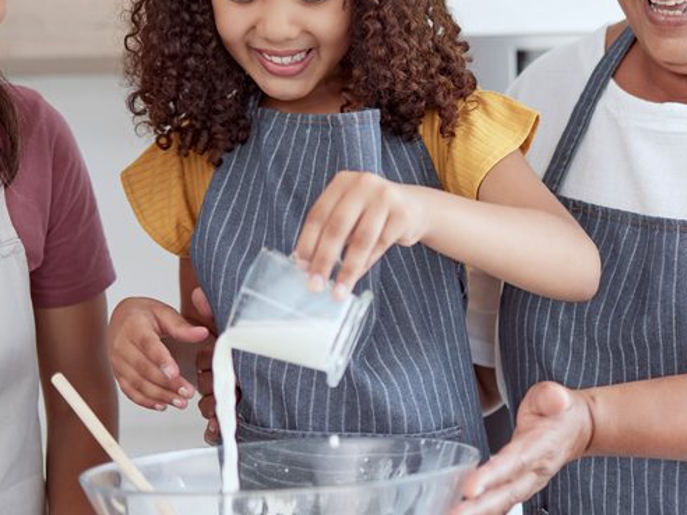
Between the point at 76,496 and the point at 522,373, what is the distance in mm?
458

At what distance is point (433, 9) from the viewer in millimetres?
1429

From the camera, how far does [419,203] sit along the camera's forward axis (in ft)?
3.73

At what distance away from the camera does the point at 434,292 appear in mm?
1454

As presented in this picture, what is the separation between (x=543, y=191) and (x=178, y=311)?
35 cm

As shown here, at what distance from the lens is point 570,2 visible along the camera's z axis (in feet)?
8.52

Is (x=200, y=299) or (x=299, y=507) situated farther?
(x=200, y=299)

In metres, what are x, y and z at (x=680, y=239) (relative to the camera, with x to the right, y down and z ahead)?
(0.30, -0.02, 1.39)

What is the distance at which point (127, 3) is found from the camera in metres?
2.81

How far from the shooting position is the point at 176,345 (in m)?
1.57

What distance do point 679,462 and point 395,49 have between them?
440 millimetres

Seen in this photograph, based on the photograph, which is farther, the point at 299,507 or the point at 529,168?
the point at 529,168

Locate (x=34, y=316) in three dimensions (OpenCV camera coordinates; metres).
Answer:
(-0.31, 0.06, 1.59)

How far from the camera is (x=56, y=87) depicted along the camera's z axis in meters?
3.32

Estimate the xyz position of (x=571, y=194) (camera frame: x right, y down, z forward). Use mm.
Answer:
(223, -61, 1512)

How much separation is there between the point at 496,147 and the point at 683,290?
0.70 ft

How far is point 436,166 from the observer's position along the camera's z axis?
1.44 m

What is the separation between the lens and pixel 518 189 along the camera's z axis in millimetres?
1386

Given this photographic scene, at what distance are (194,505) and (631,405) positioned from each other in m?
0.39

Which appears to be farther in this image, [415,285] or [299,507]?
[415,285]

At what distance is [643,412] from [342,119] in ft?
1.28
